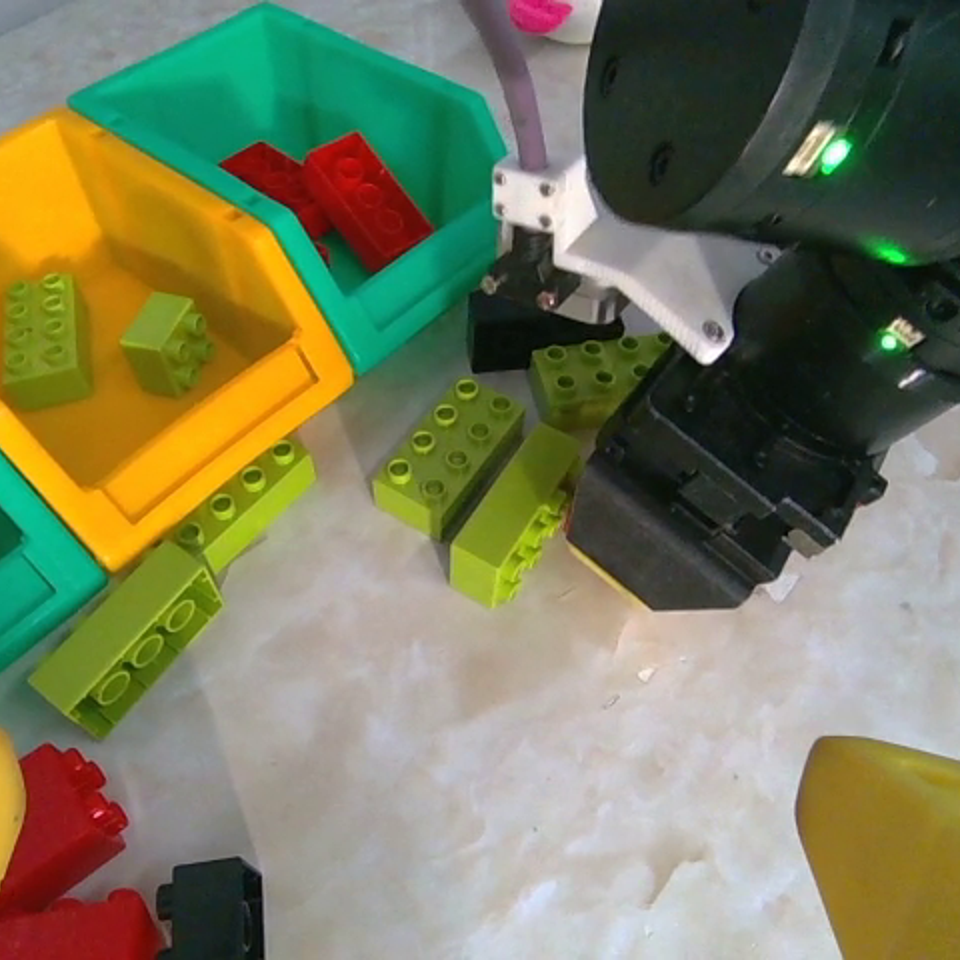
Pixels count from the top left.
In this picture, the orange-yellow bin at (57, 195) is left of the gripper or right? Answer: Left
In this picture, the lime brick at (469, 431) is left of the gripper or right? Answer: Right
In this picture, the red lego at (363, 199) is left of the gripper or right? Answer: Left
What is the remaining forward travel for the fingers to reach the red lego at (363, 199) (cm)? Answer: 32.9 cm
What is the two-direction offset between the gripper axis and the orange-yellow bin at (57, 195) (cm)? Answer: Left 16.1 cm, then up 3.5 cm
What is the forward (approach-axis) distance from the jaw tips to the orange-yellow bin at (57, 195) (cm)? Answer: 31.1 cm
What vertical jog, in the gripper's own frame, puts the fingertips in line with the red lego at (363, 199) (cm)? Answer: Up 3.1 cm
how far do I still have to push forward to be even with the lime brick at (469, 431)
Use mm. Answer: 217 mm
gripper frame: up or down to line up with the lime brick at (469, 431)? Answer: Down
